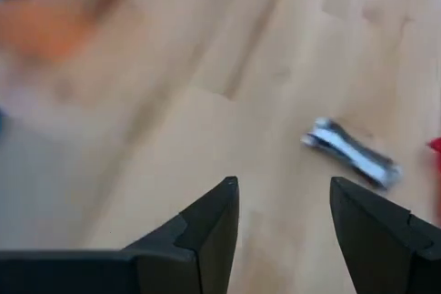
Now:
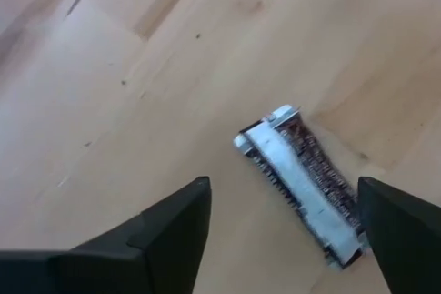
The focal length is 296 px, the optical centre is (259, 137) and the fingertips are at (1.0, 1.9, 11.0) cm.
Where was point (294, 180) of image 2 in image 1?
[348, 150]
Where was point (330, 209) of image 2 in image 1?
[367, 160]
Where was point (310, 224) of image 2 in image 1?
[362, 169]
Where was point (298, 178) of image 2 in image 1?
[349, 149]
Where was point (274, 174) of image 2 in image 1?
[338, 151]
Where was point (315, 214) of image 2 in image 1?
[362, 164]
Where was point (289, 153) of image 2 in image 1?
[341, 139]
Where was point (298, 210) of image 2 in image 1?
[353, 164]
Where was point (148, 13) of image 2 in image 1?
[228, 84]
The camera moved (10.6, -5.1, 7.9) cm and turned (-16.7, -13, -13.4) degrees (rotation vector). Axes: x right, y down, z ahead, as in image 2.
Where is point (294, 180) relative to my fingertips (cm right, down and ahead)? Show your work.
Match in image 1: (348, 150)
Lens distortion: small
With the camera's turn undone = (348, 150) rotated by (16.7, 13, 13.4) degrees = (435, 91)
Parallax in x = 435 - 294 = 141 px
Pixels from centre = 435 - 259 = 176 px
Depth = (focal length · move right - pixels from centre · move ahead) / parallax = (296 · 10.6 - 176 · 7.9) / 141 = (3137.6 - 1390.4) / 141 = 1747.2 / 141 = 12.4 cm
Right of the camera = (x - centre x) · depth / focal length = (294 - 259) · 12.4 / 296 = 1.5 cm
Down from the camera = (y - centre y) · depth / focal length = (180 - 137) · 12.4 / 296 = 1.8 cm
From the fingertips = (right, down, depth) - fingertips = (1.5, 1.8, 12.4) - (1.0, 1.9, 11.0) = (0.5, -0.1, 1.4) cm
Between the fingers? maybe
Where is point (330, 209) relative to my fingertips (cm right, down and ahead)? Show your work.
Match in image 1: (367, 160)
Lens distortion: small
With the camera's turn undone = (367, 160) rotated by (16.7, 13, 13.4) degrees = (453, 107)
Parallax in x = 453 - 330 = 123 px
Pixels from centre = 453 - 259 = 194 px
Depth = (focal length · move right - pixels from centre · move ahead) / parallax = (296 · 10.6 - 194 · 7.9) / 123 = (3137.6 - 1532.6) / 123 = 1605 / 123 = 13.0 cm
Right of the camera = (x - centre x) · depth / focal length = (330 - 259) · 13.0 / 296 = 3.1 cm
Down from the camera = (y - centre y) · depth / focal length = (209 - 137) · 13.0 / 296 = 3.2 cm
From the fingertips = (right, down, depth) - fingertips = (3.1, 3.2, 13.0) - (1.0, 1.9, 11.0) = (2.1, 1.3, 2.0) cm
Between the fingers? no
